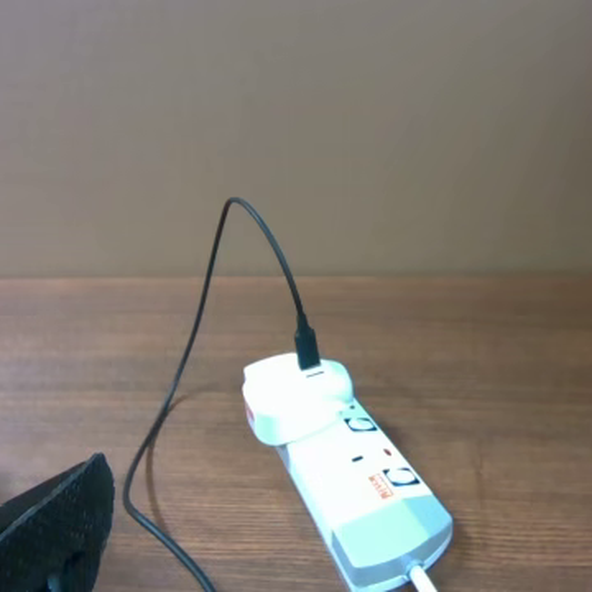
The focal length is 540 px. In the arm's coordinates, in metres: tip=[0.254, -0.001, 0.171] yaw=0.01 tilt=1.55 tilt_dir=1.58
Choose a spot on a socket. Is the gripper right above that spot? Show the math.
Socket: at (351, 485)
Where the gripper would land: below the image
Gap right in the image ~ -0.013 m
Gap up in the image ~ 0.157 m
Image right, in the arm's axes = (cos(yaw), sin(yaw)) = (cos(0.01), sin(0.01)) = (1.000, 0.010)
Image up, in the arm's axes = (-sin(yaw), cos(yaw)) = (-0.010, 1.000)
Move = gap right * image right + gap up * image up = -0.013 * (1.000, 0.010) + 0.157 * (-0.010, 1.000) = (-0.015, 0.157) m
Goal = tip + move = (0.254, -0.001) + (-0.015, 0.157) = (0.239, 0.156) m
Length of the move = sqrt((-0.015)**2 + 0.157**2) = 0.158 m
Lined up (within 0.02 m)? 0.158 >= 0.02, so no
